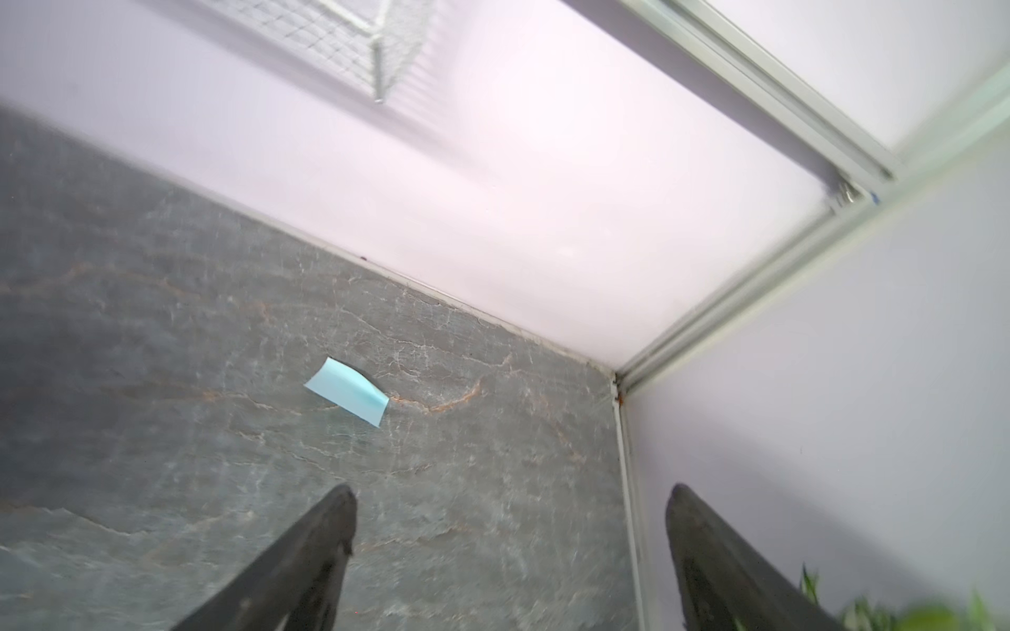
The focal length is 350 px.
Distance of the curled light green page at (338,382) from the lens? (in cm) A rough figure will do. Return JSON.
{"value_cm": 38}

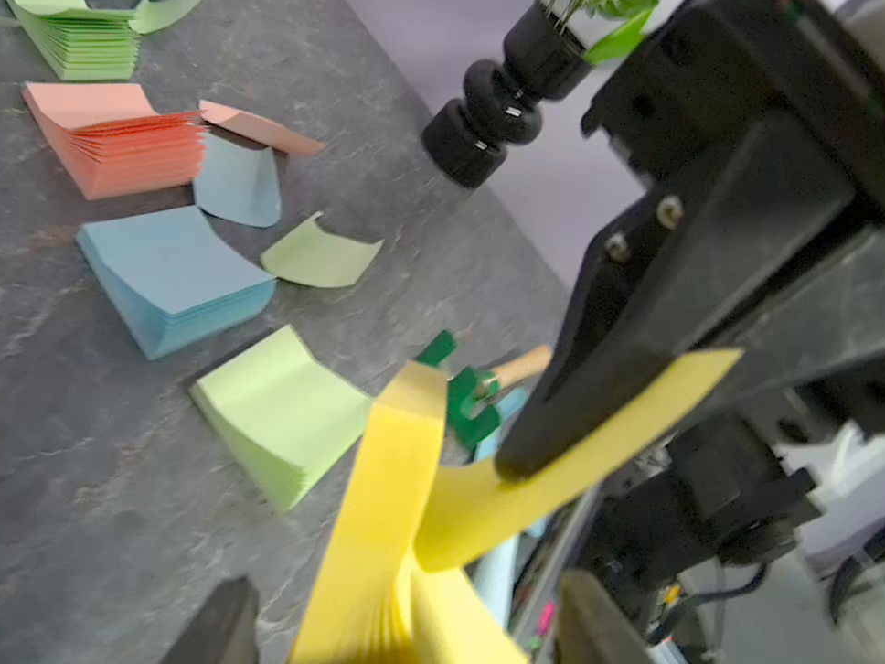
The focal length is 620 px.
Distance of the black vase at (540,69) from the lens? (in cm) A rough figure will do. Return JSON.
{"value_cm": 62}

